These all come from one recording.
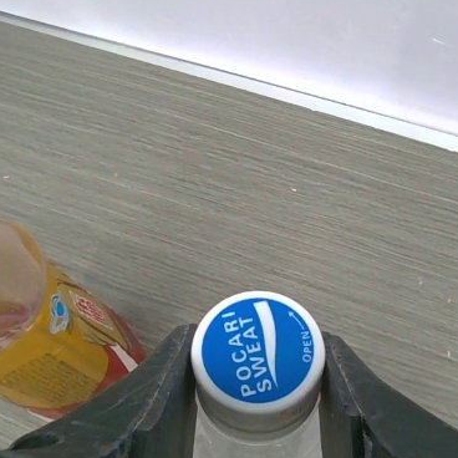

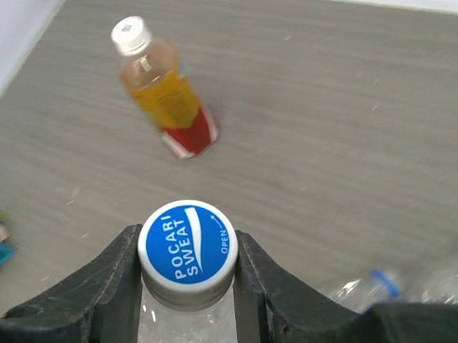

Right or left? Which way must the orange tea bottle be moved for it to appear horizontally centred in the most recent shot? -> right
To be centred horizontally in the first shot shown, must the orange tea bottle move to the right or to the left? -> right
